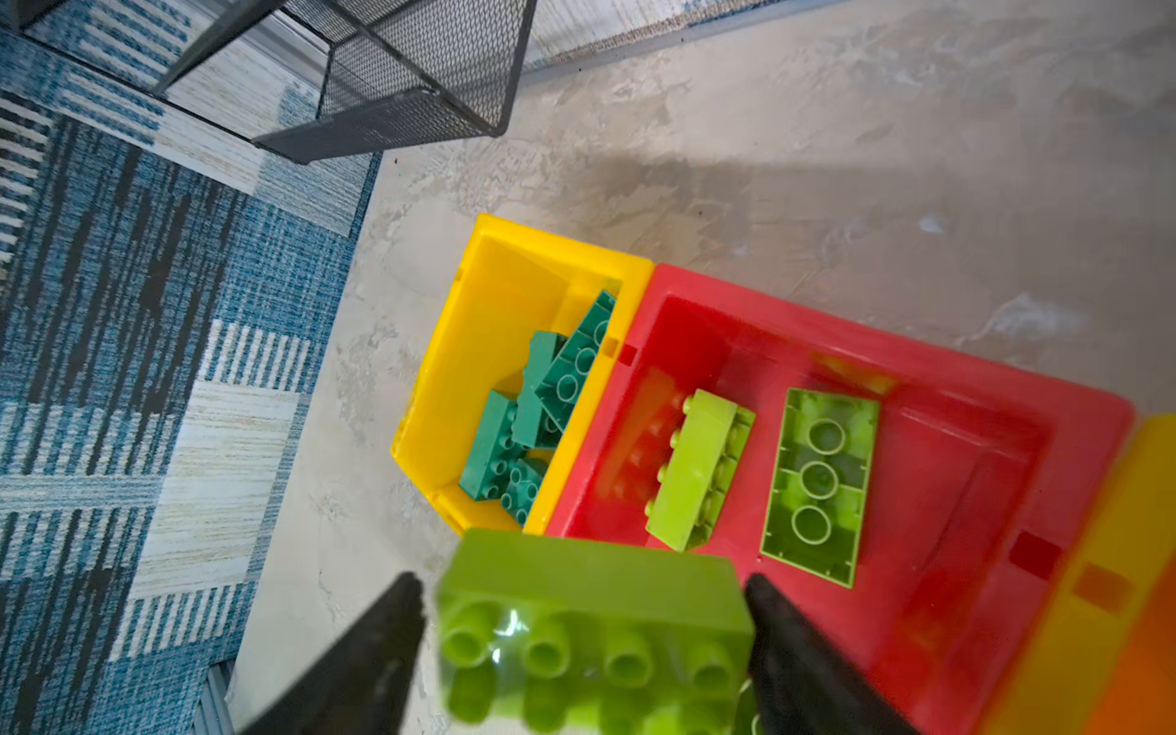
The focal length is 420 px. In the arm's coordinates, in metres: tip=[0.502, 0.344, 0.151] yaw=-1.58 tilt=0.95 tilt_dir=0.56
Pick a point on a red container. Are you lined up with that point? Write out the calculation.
Red container: pixel (945, 486)
Where the gripper would land if it went straight down: (576, 598)
Error right in the picture: about 0.079 m
Error up in the picture: about 0.023 m
Picture right, in the arm's axes = (cos(yaw), sin(yaw)) = (cos(-1.58), sin(-1.58)) = (-0.009, -1.000)
Picture up, in the arm's axes = (-sin(yaw), cos(yaw)) = (1.000, -0.009)
Move = error right * picture right + error up * picture up = 0.079 * (-0.009, -1.000) + 0.023 * (1.000, -0.009) = (0.022, -0.079) m
Target = tip + move = (0.502, 0.344) + (0.022, -0.079) = (0.524, 0.265) m
Length of the move = sqrt(0.022^2 + (-0.079)^2) = 0.082 m
Lined up (within 0.02 m)? 0.082 >= 0.02, so no
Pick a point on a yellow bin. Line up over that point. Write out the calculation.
Yellow bin: pixel (528, 282)
Where the gripper would land if it went straight down: (576, 598)
Error right in the picture: about -0.098 m
Error up in the picture: about 0.138 m
Picture right, in the arm's axes = (cos(yaw), sin(yaw)) = (cos(-1.58), sin(-1.58)) = (-0.009, -1.000)
Picture up, in the arm's axes = (-sin(yaw), cos(yaw)) = (1.000, -0.009)
Move = error right * picture right + error up * picture up = -0.098 * (-0.009, -1.000) + 0.138 * (1.000, -0.009) = (0.139, 0.097) m
Target = tip + move = (0.502, 0.344) + (0.139, 0.097) = (0.641, 0.441) m
Length of the move = sqrt(0.139^2 + 0.097^2) = 0.169 m
Lined up to begin with (within 0.02 m)? 0.169 >= 0.02, so no
